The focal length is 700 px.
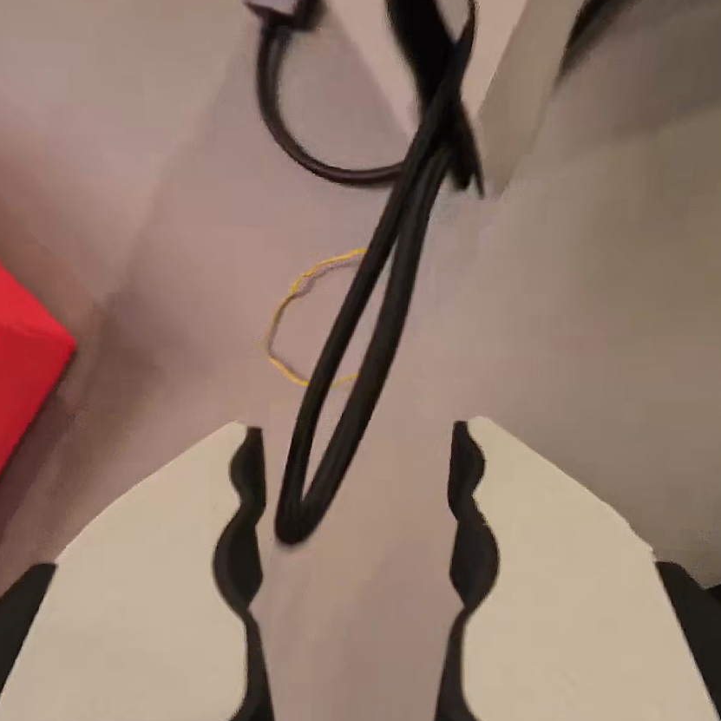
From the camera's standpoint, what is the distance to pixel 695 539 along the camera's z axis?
0.579 ft

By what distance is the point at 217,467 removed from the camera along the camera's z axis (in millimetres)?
109

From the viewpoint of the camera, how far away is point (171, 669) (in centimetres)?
7.1

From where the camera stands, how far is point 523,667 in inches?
2.82

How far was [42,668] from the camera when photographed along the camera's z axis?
7.1cm

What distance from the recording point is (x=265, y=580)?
0.222m
